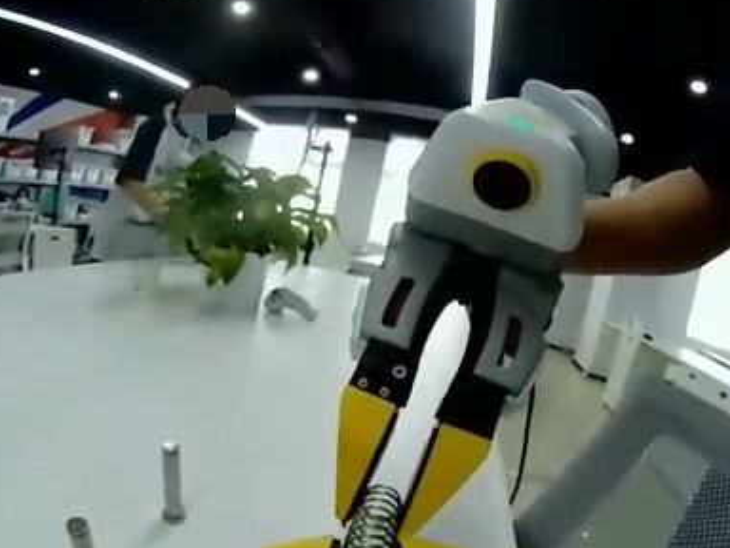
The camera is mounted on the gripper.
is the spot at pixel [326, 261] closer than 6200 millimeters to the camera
Yes.

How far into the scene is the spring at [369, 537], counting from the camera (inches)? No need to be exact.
4 inches.

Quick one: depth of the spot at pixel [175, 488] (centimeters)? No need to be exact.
20 centimeters.

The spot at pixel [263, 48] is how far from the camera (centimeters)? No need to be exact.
389 centimeters.

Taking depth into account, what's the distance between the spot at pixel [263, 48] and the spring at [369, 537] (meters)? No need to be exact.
4.75 meters.

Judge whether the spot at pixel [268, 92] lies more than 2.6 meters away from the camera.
Yes.

